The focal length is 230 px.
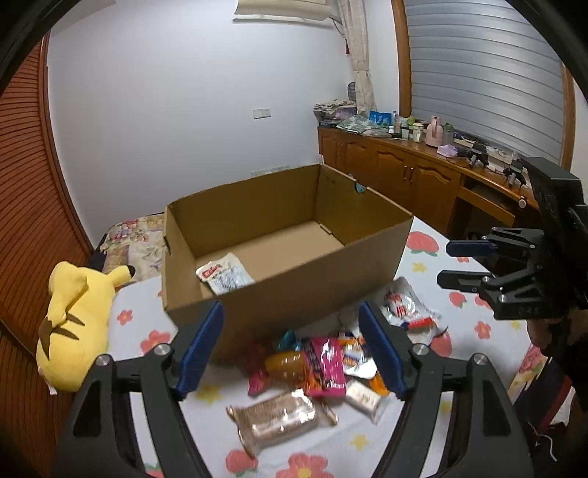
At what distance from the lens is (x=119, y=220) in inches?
65.51

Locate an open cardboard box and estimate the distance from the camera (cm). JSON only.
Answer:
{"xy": [294, 294], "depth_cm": 22.9}

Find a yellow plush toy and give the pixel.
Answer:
(74,316)

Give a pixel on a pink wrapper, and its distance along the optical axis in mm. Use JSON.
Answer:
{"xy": [328, 364], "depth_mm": 230}

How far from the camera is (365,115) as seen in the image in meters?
1.78

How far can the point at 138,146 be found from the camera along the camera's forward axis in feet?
4.75

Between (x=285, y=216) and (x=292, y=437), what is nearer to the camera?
(x=292, y=437)

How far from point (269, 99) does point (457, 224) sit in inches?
73.67

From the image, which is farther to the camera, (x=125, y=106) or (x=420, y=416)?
(x=125, y=106)

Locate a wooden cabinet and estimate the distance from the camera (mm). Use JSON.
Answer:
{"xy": [423, 184], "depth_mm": 1280}

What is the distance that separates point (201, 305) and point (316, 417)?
0.525 feet

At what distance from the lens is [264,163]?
2.10 metres

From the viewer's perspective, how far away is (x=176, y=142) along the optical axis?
5.269 ft

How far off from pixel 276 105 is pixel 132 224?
161.1cm

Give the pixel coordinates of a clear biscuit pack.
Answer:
[279, 419]

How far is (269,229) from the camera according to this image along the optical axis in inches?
17.97

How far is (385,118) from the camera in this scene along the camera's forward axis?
1648mm

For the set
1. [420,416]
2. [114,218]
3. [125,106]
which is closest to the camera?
[420,416]

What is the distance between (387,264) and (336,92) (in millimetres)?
2357

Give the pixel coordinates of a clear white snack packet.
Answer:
[225,274]

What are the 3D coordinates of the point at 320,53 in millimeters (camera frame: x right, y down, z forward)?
(284, -1904, 1649)

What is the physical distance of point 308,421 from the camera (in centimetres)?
17.2

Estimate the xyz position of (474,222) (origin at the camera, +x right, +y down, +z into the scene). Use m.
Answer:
(1.361, -0.158, 1.265)
